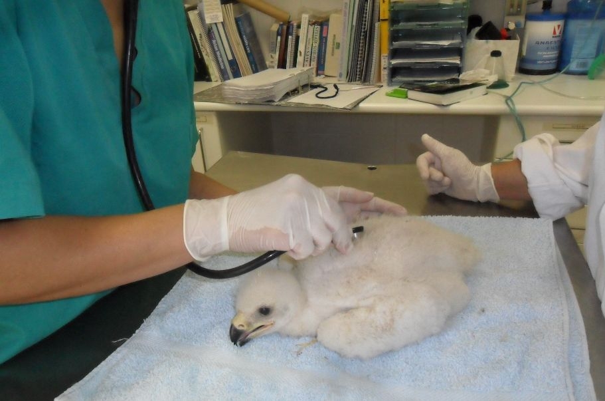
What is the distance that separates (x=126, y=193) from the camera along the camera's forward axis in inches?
34.2

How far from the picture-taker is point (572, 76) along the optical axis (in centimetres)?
205

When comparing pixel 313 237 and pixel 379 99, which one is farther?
pixel 379 99

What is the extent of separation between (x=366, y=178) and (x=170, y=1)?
0.76 meters

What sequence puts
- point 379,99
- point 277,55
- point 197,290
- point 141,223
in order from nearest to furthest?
point 141,223
point 197,290
point 379,99
point 277,55

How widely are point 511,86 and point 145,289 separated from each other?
1.76 metres

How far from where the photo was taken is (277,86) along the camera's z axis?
6.33 feet

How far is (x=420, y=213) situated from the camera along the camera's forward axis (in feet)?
4.03

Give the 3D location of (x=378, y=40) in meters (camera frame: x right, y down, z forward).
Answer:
(0.36, -0.75, 2.13)

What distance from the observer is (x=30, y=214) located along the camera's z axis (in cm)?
59

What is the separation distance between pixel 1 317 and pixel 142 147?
0.39 metres

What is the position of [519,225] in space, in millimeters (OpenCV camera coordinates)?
(518, 59, 1081)

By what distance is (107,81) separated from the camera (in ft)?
2.73

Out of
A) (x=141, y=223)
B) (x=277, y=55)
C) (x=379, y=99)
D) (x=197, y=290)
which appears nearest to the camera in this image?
(x=141, y=223)

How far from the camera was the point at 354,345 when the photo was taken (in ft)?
2.40

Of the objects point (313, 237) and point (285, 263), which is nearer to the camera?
point (313, 237)

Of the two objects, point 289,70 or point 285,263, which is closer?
point 285,263

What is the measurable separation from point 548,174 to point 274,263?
0.72 m

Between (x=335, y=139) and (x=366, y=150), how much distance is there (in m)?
0.19

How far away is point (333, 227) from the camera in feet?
2.68

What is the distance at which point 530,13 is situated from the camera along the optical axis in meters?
2.08

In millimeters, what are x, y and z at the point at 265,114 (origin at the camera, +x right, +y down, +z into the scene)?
(-219, -508, 2670)

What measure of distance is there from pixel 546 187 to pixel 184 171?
2.89 ft
